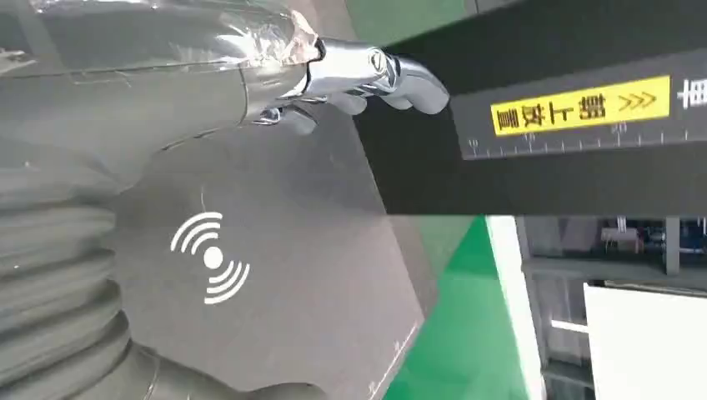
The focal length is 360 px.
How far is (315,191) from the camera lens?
27.8 cm

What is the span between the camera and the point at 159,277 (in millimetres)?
186

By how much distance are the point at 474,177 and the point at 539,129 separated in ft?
0.190

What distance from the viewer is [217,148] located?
0.211m

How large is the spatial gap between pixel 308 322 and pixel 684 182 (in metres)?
0.256

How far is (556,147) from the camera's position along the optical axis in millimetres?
228

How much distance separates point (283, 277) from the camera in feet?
0.828

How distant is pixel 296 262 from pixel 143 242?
10.7 centimetres

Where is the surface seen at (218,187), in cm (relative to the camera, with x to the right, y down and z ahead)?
(-8.4, -0.9, 21.2)

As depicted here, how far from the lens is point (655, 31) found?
176mm

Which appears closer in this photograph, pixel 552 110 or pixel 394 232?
pixel 552 110

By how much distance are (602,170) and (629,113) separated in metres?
0.037

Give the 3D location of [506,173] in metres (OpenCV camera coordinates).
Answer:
(0.105, -0.020, 0.255)

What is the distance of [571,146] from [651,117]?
41 mm

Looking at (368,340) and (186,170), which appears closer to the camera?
(186,170)

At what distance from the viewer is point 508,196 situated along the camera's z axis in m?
0.263

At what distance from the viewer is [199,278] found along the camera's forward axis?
204 millimetres

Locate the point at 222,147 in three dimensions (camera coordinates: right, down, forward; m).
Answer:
(-0.082, -0.032, 0.213)

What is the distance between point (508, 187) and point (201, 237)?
0.685 ft

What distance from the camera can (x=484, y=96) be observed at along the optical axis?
23.8 cm
